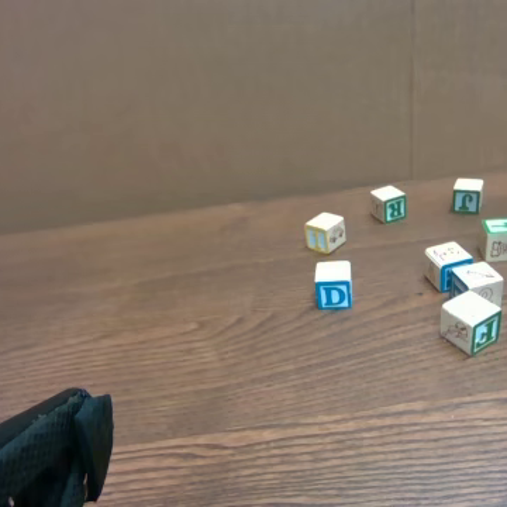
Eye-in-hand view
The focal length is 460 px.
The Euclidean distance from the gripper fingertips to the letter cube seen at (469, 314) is 10 in.
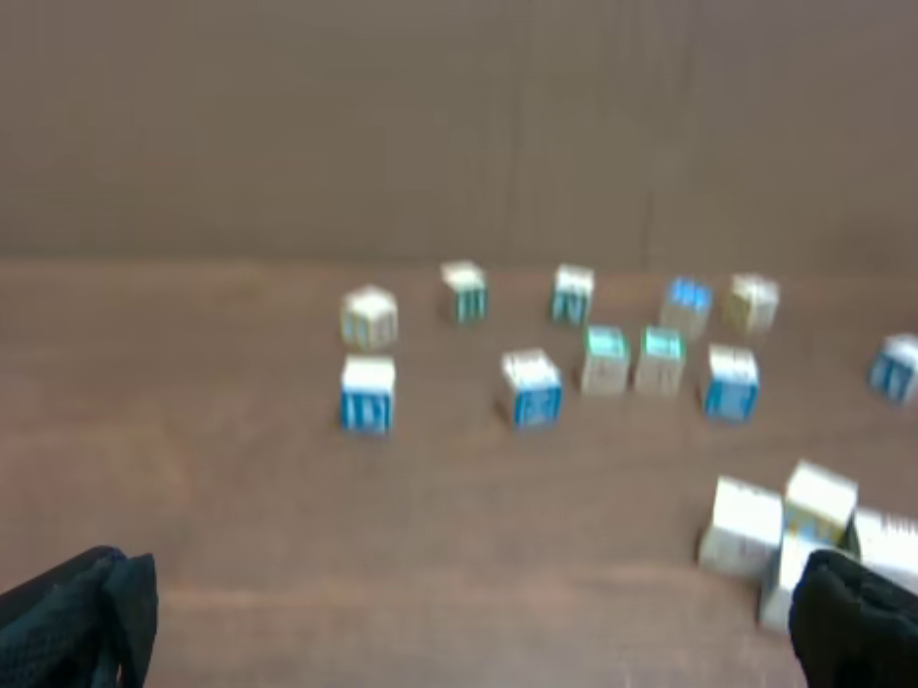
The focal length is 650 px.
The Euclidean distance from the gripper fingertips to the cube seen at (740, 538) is 10 in.
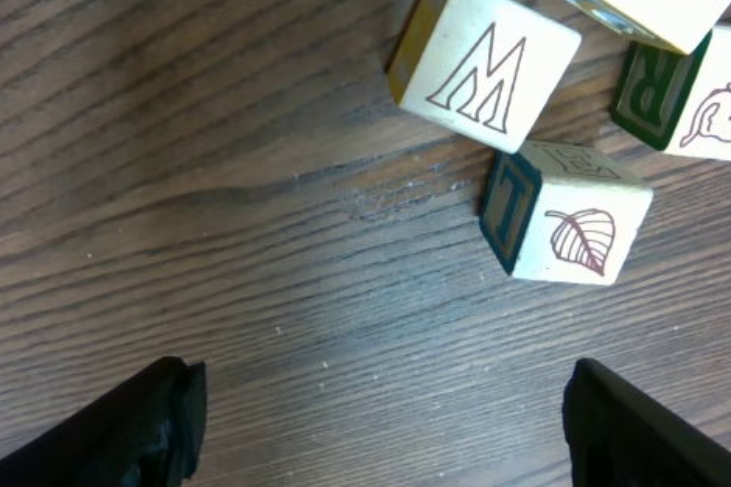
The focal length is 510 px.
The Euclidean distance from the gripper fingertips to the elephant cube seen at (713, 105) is 4 in.
